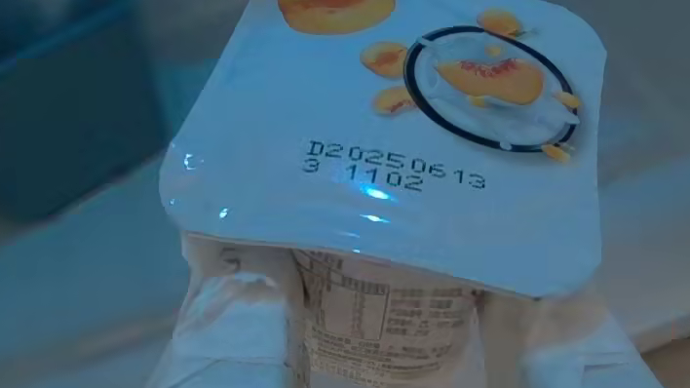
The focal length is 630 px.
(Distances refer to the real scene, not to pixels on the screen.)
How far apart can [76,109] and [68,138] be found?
1.3 centimetres

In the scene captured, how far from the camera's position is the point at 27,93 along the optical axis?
0.691 feet

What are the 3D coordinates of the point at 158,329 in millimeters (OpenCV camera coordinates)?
(-66, 48, 222)

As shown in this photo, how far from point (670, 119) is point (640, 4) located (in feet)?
0.15

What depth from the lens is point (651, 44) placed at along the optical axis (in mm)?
248

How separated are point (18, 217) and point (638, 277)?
23.4cm

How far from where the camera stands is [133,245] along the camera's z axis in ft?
0.80

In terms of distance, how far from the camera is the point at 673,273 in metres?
0.22

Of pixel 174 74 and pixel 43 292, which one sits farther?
pixel 174 74

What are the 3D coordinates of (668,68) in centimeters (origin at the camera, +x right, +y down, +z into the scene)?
(12.2, -4.7, 24.4)

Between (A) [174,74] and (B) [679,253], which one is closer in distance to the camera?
(B) [679,253]

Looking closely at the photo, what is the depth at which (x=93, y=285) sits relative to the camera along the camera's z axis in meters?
0.23

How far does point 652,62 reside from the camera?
0.823 feet

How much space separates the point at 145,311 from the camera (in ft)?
0.74

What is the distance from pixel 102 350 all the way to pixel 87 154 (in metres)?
0.08

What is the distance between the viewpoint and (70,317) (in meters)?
0.23

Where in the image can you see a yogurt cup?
(387, 135)
